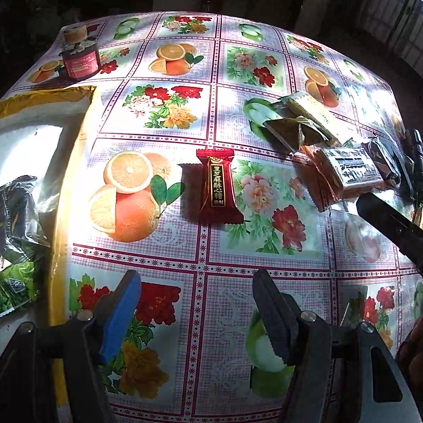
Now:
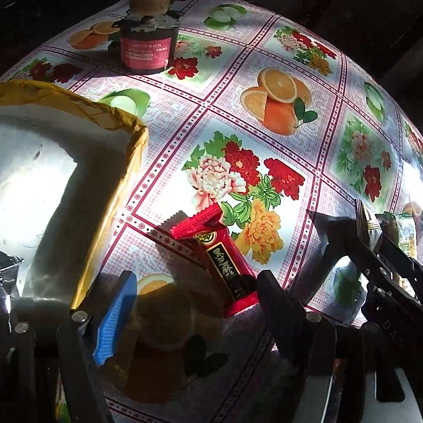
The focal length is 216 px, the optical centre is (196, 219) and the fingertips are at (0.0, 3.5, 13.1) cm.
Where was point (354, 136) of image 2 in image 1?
[236, 56]
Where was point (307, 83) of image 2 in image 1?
[191, 42]
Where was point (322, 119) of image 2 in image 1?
[207, 57]
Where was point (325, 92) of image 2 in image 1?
[205, 42]
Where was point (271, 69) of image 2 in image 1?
[164, 45]
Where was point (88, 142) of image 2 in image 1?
[66, 116]
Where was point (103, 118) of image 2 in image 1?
[73, 95]
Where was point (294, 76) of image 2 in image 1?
[180, 43]
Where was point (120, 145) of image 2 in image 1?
[84, 106]
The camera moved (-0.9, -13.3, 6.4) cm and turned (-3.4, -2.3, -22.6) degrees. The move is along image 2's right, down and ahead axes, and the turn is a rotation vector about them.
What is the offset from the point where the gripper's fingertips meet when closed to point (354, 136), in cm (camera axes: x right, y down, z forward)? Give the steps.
Match in image 1: (236, 56)
Lens distortion: too large to triangulate
Depth by eye: about 18.5 cm
Right of the camera: about 18.3 cm
Down from the camera: about -9.6 cm
From the fingertips = (right, down, depth) - fingertips = (18.3, -9.6, 18.5) - (0.0, 3.5, 13.1) = (18.3, -13.1, 5.4) cm
Would closing now pinch that exact spot? no
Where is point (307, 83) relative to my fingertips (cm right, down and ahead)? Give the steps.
Match in image 1: (191, 42)
Lens distortion: too large to triangulate
Depth by eye: about 18.8 cm
Right of the camera: about 12.9 cm
Down from the camera: about -15.7 cm
From the fingertips = (right, down, depth) - fingertips = (12.9, -15.7, 18.8) - (0.0, 3.5, 13.1) = (12.9, -19.2, 5.7) cm
Would closing now pinch that exact spot? no
